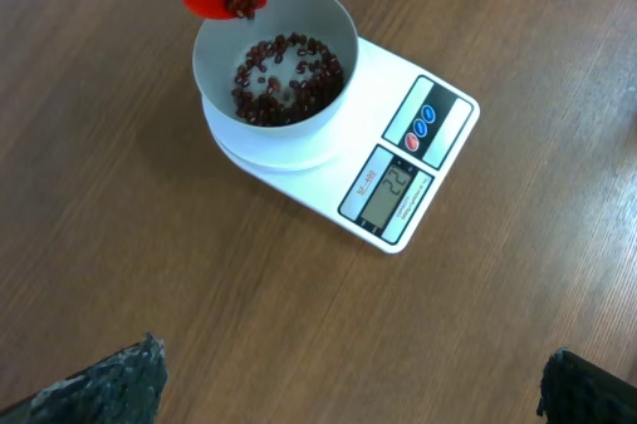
please estimate depth for the display located at <382, 202> Answer: 33.5cm
do i go right to grab the display located at <382, 202>? Yes or no? Answer: Yes
Tell me whether the jaws would still fall short of the scale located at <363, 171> once pushed 60cm along their axis. Yes or no? Answer: No
The scale, left or right of the fingertips, and how much? Answer: Right: 0.3cm
